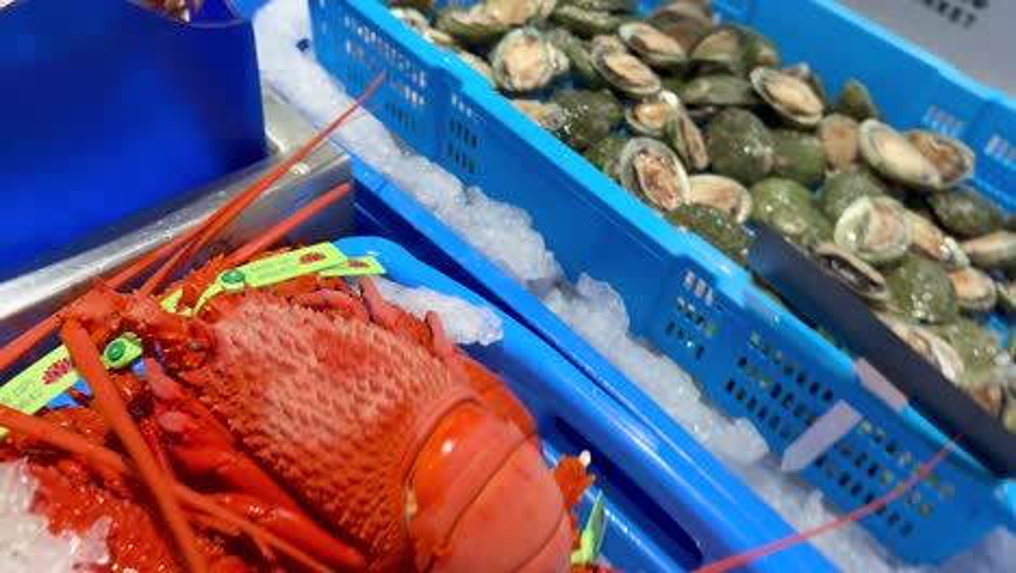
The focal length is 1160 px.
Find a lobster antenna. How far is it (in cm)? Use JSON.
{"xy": [250, 196], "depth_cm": 79.4}
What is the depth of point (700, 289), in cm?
92.9
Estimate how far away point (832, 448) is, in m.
0.92
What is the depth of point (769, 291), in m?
0.92
